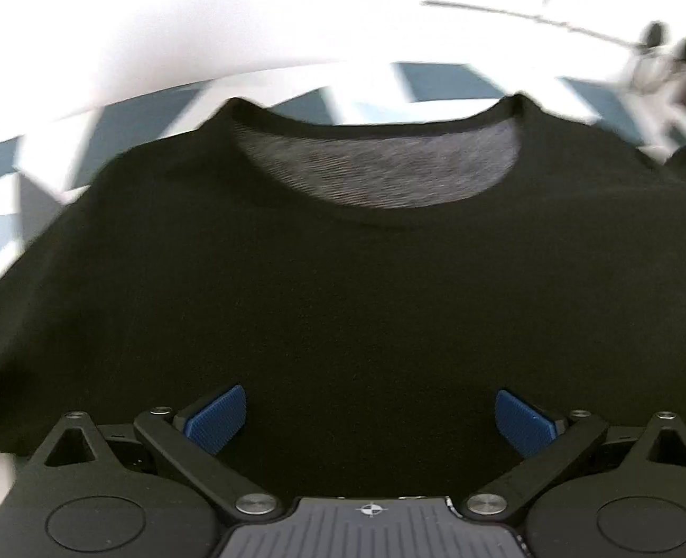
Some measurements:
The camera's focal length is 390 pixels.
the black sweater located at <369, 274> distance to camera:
166 millimeters
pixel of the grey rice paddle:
no grey rice paddle in this image
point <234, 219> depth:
179 millimeters
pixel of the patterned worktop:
<51, 142>
